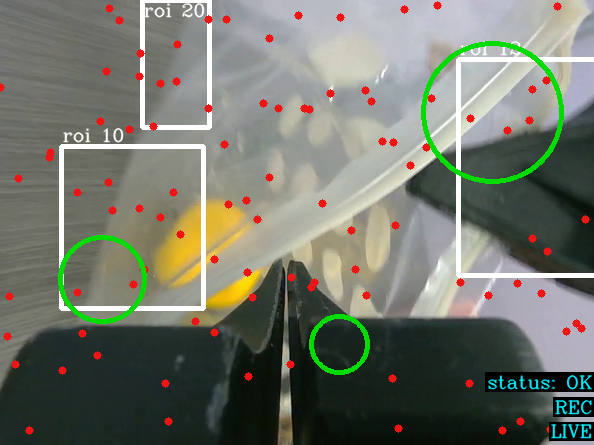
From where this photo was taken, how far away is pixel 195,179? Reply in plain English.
Looking through the camera, pixel 195,179 is about 32.2 cm away.
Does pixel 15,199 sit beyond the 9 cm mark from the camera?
yep
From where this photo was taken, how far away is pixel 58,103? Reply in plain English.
Seen from the camera, pixel 58,103 lies at a depth of 25.1 cm.
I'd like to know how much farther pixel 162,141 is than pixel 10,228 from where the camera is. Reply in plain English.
The extra depth of pixel 162,141 over pixel 10,228 is 8.8 cm.
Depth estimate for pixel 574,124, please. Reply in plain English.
The depth at pixel 574,124 is 12.2 cm.
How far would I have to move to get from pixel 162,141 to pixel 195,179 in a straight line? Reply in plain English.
The distance separating pixel 162,141 and pixel 195,179 is roughly 4.1 cm.
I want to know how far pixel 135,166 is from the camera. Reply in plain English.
From the lens, pixel 135,166 is about 28.6 cm away.
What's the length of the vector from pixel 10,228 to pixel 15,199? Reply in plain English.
Going straight from pixel 10,228 to pixel 15,199 covers 1.8 cm.
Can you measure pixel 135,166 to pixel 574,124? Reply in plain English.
Measured point to point, pixel 135,166 and pixel 574,124 are 27.6 cm apart.
